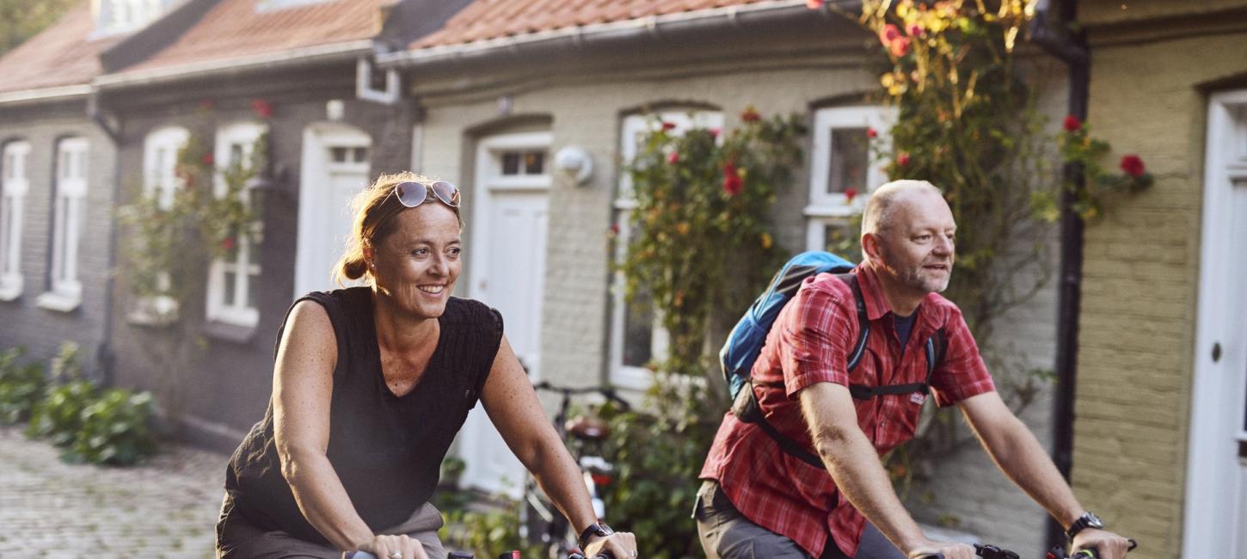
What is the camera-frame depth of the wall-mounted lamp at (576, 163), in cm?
953.9
